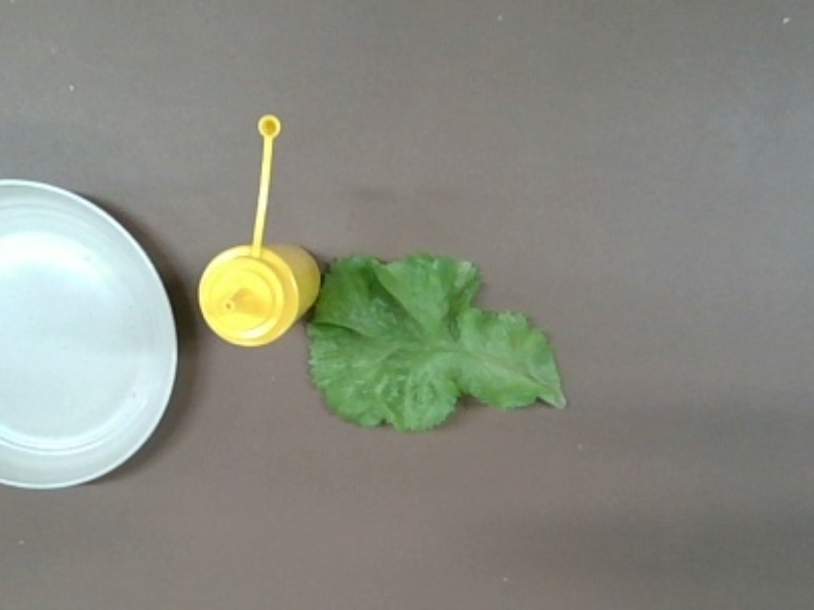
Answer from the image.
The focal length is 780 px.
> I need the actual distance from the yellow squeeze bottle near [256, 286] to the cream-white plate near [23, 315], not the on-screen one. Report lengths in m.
0.236
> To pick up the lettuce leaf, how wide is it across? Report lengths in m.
0.103
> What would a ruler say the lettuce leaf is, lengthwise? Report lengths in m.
0.152
